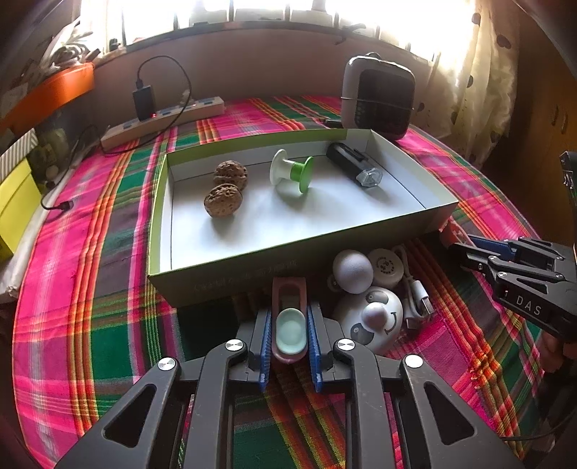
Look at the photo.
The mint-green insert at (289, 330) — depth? 9.8 centimetres.
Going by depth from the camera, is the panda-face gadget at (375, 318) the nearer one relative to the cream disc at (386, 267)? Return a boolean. True
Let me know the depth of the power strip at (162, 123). 31.3 centimetres.
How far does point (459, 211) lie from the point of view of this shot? 20.5 centimetres.
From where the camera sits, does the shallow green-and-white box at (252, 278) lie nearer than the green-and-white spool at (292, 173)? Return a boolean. True
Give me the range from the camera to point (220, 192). 15.4 centimetres.
